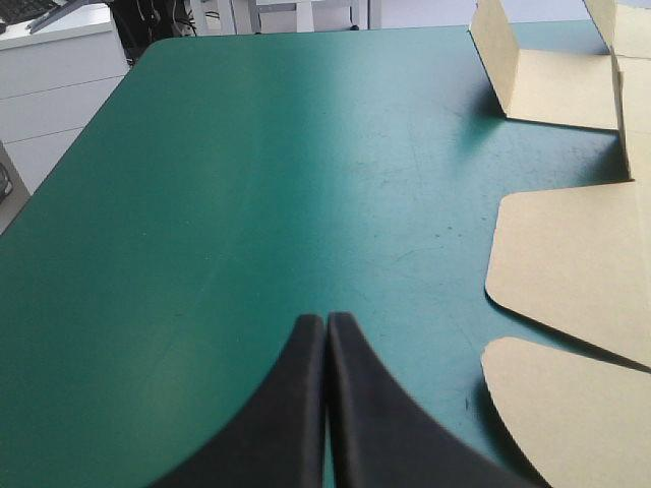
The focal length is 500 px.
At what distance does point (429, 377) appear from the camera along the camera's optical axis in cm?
29.6

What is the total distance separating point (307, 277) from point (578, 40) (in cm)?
52.5

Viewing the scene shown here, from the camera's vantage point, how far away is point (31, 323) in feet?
1.13

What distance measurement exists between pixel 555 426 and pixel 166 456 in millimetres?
207

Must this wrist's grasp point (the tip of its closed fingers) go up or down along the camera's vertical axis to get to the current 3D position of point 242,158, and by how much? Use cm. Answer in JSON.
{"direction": "up", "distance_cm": 9.1}

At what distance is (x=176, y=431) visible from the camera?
0.917 ft

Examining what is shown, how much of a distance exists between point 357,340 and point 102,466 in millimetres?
231

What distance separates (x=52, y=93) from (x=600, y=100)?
4.763ft

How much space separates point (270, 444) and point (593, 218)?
39.2 centimetres

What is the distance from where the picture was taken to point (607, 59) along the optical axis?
606 mm

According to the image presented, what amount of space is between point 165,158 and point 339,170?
0.568 feet

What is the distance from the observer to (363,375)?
8.7 centimetres

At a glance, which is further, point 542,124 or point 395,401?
point 542,124

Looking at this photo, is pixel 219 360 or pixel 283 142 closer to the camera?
pixel 219 360

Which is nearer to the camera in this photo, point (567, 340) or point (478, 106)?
point (567, 340)

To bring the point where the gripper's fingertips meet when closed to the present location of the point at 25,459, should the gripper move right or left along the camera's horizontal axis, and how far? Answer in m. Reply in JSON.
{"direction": "left", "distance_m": 0.160}

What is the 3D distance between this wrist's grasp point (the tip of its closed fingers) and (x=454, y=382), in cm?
19.8

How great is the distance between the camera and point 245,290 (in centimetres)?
35.6

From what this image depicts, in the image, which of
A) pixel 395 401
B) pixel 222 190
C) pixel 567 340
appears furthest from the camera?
pixel 222 190

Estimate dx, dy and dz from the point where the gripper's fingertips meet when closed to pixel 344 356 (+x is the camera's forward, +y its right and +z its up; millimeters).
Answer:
(-26, 3, 6)

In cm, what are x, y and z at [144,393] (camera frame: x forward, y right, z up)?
(29.8, -10.4, -10.3)

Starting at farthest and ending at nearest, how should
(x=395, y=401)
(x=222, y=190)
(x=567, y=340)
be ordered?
(x=222, y=190) > (x=567, y=340) > (x=395, y=401)

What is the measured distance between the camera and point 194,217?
1.385ft

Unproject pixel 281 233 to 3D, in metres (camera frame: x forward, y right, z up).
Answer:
(0.400, -0.032, -0.011)

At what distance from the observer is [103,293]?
0.36m

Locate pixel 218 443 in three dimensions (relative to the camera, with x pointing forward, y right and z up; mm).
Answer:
(69, -14, -30)

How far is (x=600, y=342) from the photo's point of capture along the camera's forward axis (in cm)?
30.8
